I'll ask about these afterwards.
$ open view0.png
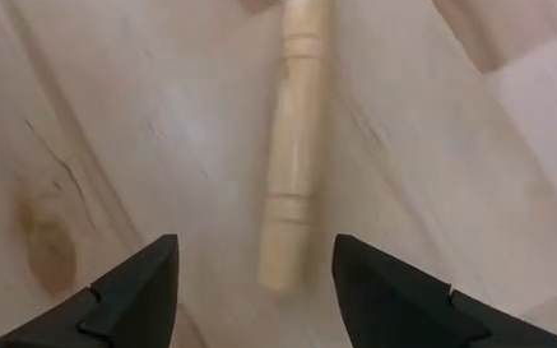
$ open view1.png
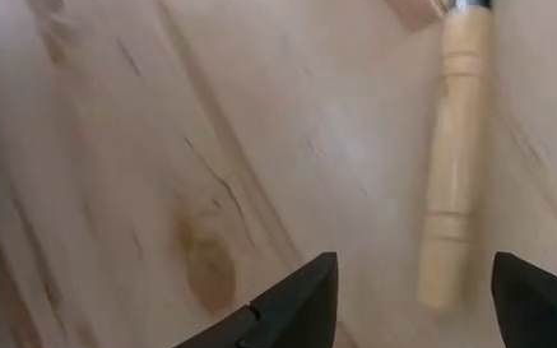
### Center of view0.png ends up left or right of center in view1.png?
right

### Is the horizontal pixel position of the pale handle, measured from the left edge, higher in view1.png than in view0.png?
yes

